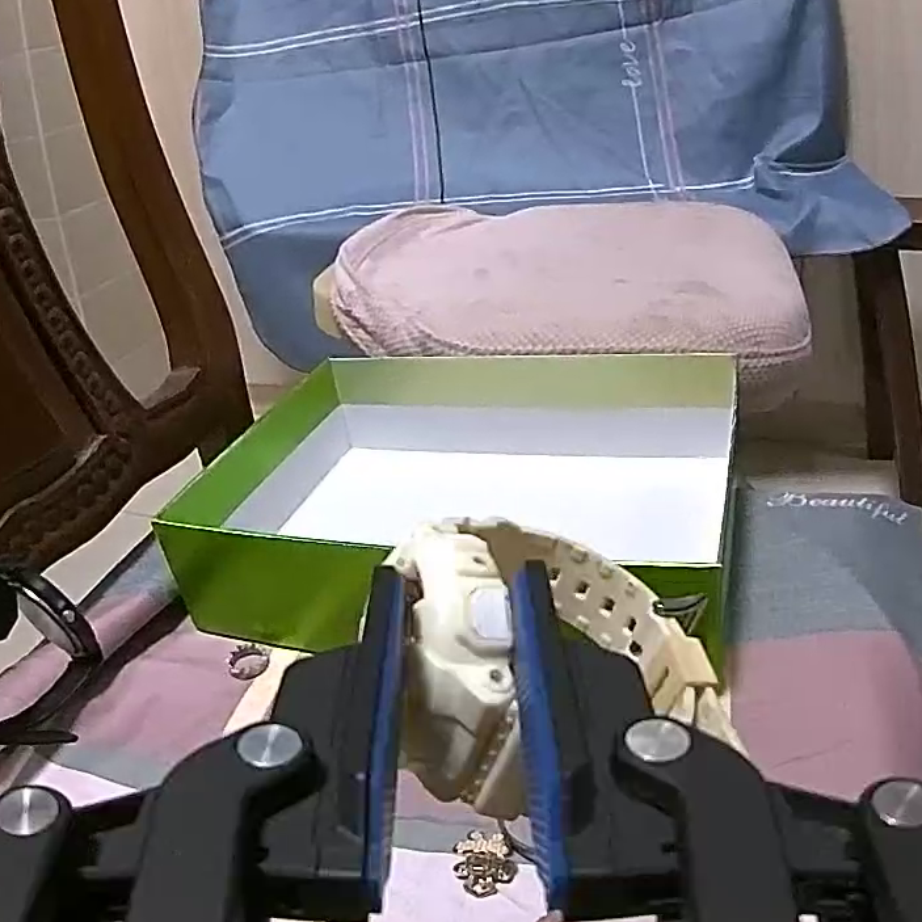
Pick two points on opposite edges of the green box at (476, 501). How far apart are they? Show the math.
Actual span ≈ 30.6 cm
Opposite edges: (178, 494), (730, 508)
Span in the image = √((730 - 178)² + (508 - 494)²) = 552 px
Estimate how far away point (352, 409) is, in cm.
56.1
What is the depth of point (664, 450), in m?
0.49
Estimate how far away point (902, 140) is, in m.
1.02
